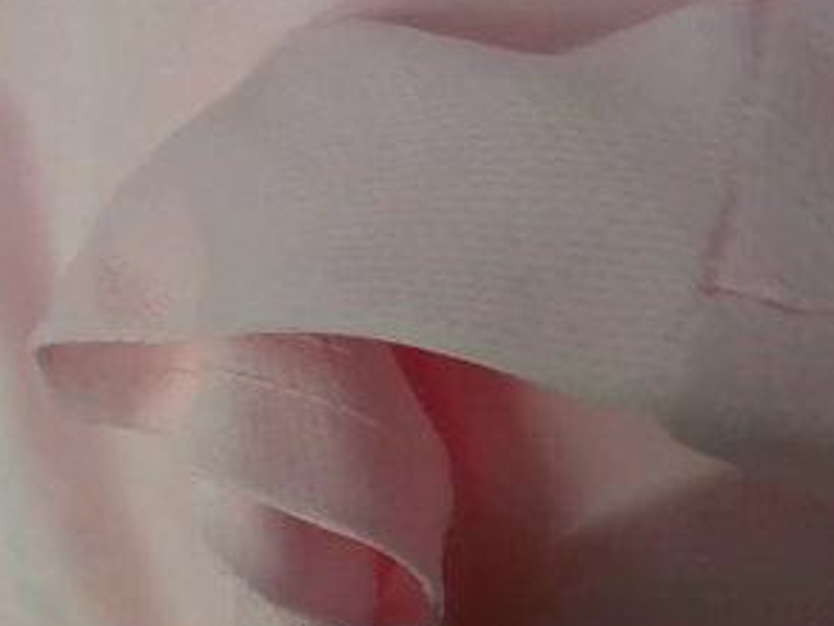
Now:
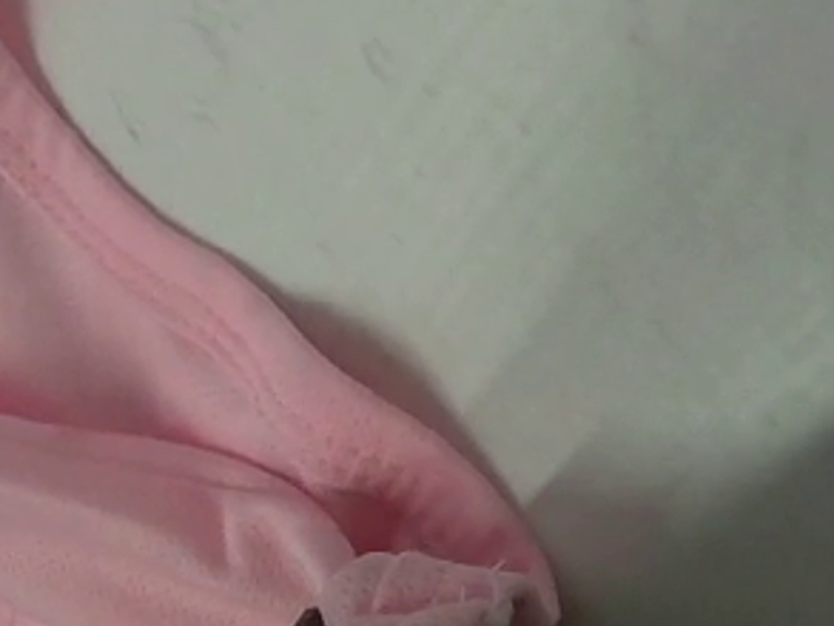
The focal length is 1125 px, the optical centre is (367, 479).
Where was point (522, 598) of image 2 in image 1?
moved
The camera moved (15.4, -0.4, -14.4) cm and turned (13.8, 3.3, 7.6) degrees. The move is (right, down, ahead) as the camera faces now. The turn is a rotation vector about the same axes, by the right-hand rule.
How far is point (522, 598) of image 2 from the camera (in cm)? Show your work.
In image 1: it moved, so can't triangulate
Estimated depth ≈ 13.6 cm
